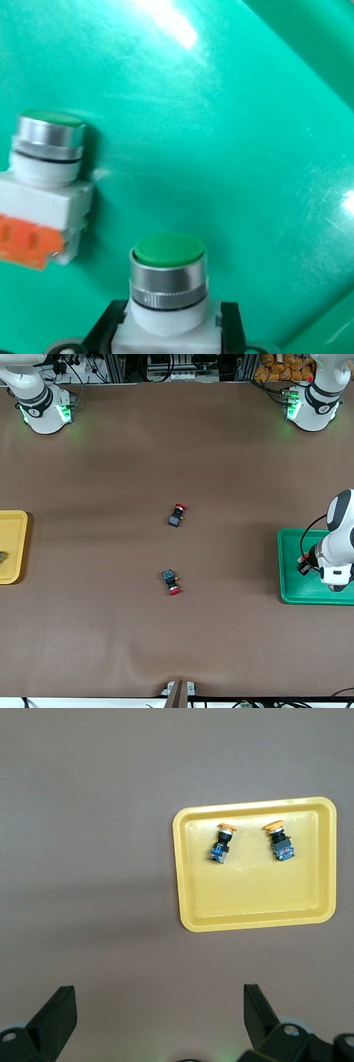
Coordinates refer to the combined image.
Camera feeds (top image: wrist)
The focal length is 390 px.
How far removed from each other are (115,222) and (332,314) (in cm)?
11.2

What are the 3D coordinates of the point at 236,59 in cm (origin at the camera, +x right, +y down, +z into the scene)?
(2.5, -5.0, 16.5)

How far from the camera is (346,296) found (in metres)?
0.177

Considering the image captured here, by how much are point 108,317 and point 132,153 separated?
72mm

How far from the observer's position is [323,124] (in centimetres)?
16.5

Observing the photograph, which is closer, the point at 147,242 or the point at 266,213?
the point at 147,242

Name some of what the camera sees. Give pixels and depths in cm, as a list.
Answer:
- green-capped button (168,284): 12.7 cm

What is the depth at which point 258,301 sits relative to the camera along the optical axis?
185 millimetres

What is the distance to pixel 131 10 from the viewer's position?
16.7cm

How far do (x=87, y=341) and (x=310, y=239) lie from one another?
0.349 ft

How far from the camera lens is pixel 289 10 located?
5.73 inches

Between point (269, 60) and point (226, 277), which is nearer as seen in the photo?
point (269, 60)

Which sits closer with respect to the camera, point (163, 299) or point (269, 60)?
point (163, 299)

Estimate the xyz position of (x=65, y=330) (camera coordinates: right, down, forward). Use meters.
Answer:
(-0.058, 0.081, 0.203)

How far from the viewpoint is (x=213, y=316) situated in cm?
14.2

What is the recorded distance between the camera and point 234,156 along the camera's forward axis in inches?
6.81

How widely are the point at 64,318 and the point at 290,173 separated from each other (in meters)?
0.136

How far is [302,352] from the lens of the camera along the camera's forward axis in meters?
0.178
